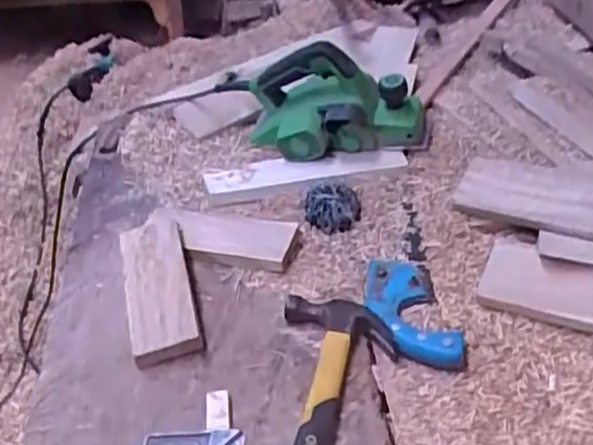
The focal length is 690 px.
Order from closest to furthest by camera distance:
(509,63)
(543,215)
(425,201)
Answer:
(543,215) < (425,201) < (509,63)

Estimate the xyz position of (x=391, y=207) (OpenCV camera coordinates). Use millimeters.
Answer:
(124, -20, 899)

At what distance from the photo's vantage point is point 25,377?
1.405 m

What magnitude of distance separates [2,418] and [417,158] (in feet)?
3.372

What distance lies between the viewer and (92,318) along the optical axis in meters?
0.812

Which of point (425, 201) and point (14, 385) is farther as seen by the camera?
point (14, 385)

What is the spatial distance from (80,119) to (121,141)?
0.904ft

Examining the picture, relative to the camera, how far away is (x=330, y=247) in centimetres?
84.6

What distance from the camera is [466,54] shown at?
1117 mm

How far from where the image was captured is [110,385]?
706 millimetres

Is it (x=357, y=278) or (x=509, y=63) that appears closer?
(x=357, y=278)

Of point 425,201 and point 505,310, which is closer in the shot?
point 505,310

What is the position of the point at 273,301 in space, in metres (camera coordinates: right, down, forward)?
(-0.026, 0.091, 0.802)

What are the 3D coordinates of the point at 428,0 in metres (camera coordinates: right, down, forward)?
(0.256, -0.429, 1.327)

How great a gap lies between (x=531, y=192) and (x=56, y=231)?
0.910m

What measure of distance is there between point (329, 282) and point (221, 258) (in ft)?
0.427

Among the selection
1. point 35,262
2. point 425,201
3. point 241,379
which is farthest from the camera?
point 35,262

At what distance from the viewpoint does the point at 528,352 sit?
713 millimetres

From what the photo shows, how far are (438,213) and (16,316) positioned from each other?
0.935 meters

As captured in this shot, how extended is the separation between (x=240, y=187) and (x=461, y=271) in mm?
310

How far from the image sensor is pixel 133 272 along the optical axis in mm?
800

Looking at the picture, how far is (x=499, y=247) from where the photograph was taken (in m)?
0.799

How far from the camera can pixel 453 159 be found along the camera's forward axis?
3.020 ft
